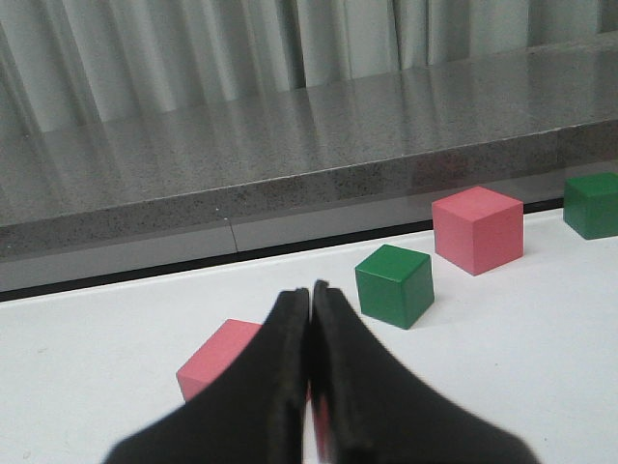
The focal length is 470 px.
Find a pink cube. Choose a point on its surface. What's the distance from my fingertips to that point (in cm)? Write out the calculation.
Where the fingertips would meet: at (307, 347), depth ≈ 11.6 cm
Pink cube: at (477, 221), depth ≈ 43.6 cm
Ahead = object depth − fingertip depth = 43.6 − 11.6 = 32.0 cm
Right of the fingertips ≈ 15.4 cm
Down from the fingertips ≈ -2.4 cm
Distance = √(ahead² + right² + down²) = √(32.0² + 15.4² + (-2.4)²) = 35.6 cm
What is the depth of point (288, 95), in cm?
101.5
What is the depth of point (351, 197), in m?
0.53
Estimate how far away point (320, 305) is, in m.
0.10
